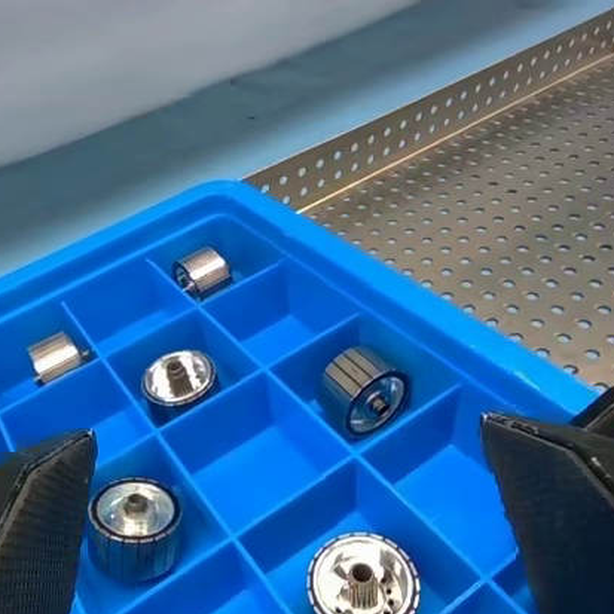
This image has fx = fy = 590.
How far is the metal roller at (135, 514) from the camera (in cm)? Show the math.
Actual size ≈ 3.8 cm
Edge pixels: (135, 477), (135, 580)
Size in pixels = 580 − 477 = 103 px
Distance from the camera = focal length × actual size ÷ size in pixels = 590 × 3.8 ÷ 103 = 21.8 cm
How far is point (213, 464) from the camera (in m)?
0.258
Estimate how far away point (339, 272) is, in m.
0.261
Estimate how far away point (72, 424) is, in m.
0.276
